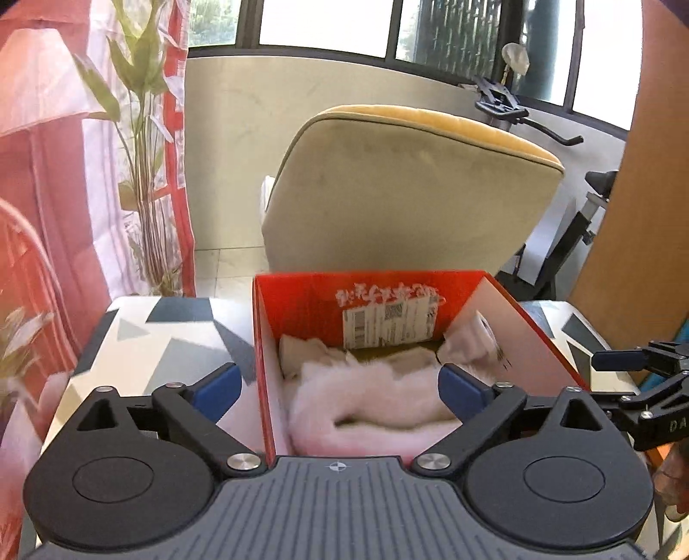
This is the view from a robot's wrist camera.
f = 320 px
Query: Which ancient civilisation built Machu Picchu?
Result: The Inca
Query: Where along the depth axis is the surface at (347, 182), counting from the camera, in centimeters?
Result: 36.8
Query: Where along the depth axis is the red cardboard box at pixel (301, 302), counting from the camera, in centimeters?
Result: 36.4
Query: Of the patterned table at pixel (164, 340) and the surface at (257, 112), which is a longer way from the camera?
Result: surface at (257, 112)
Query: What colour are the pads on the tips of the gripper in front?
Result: The pads on the gripper tips are blue.
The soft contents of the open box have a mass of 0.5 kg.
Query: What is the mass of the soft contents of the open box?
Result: 0.5 kg
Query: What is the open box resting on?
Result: A table with a geometric pattern
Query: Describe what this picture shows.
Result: A black and grey gripper with two jaws is held in front of an open box with soft, fluffy items inside, with a chair and an exercise bike behind it.
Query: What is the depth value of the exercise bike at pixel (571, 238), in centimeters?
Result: 93.2
